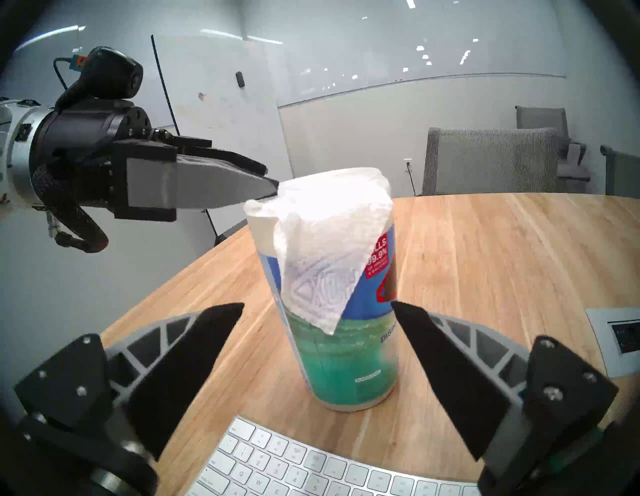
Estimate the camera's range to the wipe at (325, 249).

12.7 cm

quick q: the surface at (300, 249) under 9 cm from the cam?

no

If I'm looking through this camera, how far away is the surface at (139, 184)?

11.0 cm

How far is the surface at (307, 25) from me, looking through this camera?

200.1 cm

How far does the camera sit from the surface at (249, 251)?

60.5 cm

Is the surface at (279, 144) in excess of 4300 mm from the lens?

no

